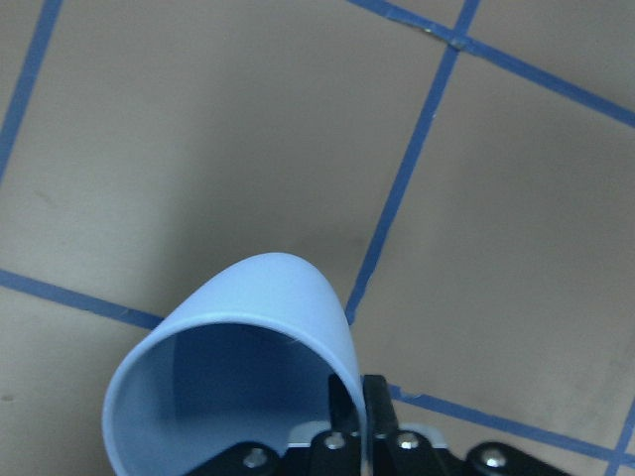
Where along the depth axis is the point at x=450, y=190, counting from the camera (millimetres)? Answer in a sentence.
The point at x=450, y=190 lies at roughly 315 mm from the camera.

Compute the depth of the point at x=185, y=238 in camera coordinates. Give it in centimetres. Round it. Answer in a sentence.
In camera coordinates, the point at x=185, y=238 has a depth of 29 cm.

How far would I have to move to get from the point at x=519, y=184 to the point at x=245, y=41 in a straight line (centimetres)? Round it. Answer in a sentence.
The vector from the point at x=519, y=184 to the point at x=245, y=41 has a length of 21 cm.

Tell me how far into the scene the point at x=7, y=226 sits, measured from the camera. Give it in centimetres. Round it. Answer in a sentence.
The point at x=7, y=226 lies at roughly 28 cm from the camera.

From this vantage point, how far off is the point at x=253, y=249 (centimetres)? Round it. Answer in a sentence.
Seen from the camera, the point at x=253, y=249 lies at a depth of 30 cm.

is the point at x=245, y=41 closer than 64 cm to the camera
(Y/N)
Y.

